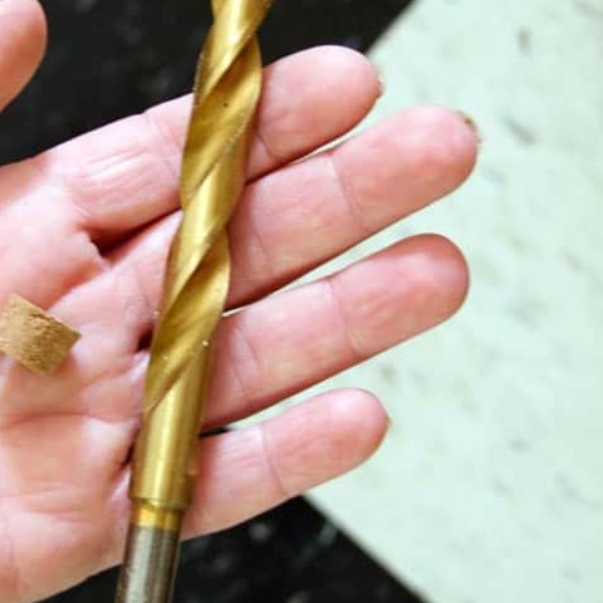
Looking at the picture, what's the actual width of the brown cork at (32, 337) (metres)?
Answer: 0.010 metres
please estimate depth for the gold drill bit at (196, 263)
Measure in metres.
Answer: 0.352 metres
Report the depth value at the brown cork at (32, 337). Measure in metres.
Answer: 0.350 metres
